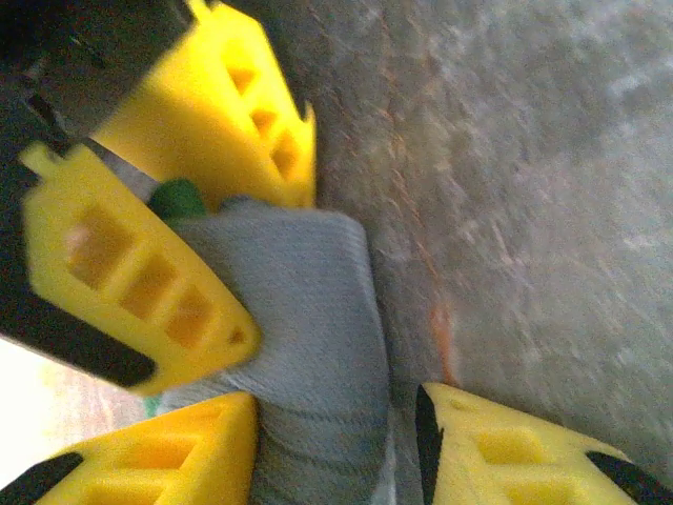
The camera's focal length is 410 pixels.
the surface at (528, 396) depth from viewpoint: 8.2 cm
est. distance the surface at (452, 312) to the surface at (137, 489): 6.8 cm
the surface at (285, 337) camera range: 9.2 cm
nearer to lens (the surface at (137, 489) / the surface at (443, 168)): The surface at (137, 489)
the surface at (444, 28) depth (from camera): 9.3 cm
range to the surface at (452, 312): 9.3 cm
